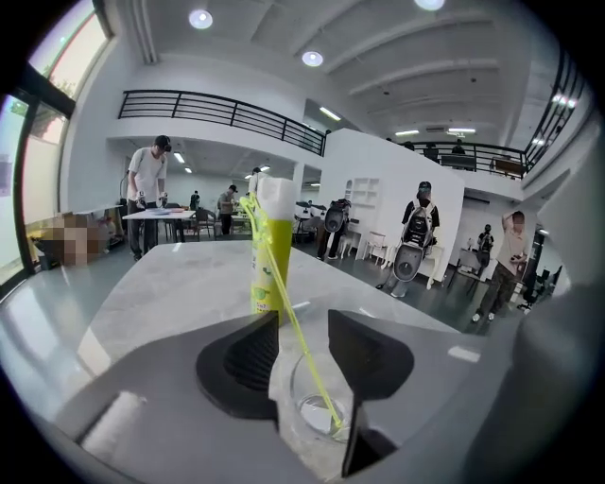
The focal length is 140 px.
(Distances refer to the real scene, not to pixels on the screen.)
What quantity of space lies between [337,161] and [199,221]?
4041mm

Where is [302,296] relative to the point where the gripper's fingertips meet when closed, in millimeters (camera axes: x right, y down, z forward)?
(-8, 82, 229)

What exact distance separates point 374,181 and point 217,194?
7.236 meters

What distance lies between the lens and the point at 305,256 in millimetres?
631

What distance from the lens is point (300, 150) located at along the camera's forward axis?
396.5 centimetres

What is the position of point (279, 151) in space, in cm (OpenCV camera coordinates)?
(-66.5, -254.1, 362.4)

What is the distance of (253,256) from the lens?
195 millimetres

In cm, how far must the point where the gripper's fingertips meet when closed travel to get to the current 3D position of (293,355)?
13.8

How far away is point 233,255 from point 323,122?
25.216ft

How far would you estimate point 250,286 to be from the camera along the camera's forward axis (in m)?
0.340

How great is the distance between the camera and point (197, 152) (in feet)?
11.814

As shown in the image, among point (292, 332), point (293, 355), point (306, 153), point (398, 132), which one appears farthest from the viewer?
point (398, 132)

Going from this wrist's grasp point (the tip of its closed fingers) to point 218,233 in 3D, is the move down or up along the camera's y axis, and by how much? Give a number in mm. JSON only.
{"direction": "up", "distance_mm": 259}

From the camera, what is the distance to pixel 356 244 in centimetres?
349.9

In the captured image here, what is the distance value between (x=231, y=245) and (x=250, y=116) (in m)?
4.328

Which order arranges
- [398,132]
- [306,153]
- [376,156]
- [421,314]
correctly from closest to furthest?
[421,314] → [376,156] → [306,153] → [398,132]

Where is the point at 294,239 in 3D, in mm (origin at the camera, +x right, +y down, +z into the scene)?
(-215, -45, 3616)

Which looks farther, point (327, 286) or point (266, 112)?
point (266, 112)

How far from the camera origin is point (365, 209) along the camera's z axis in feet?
10.832

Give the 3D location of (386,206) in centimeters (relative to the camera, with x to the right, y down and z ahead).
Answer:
(186.8, -78.5, 289.8)

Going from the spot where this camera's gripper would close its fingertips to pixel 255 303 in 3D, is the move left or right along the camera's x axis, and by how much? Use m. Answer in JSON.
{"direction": "left", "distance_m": 0.081}

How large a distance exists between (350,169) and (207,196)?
22.446 feet

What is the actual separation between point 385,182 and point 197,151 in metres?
5.567

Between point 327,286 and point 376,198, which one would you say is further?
point 376,198

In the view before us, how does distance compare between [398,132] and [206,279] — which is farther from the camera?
[398,132]

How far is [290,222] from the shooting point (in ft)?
0.619

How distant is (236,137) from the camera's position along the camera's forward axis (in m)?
2.925
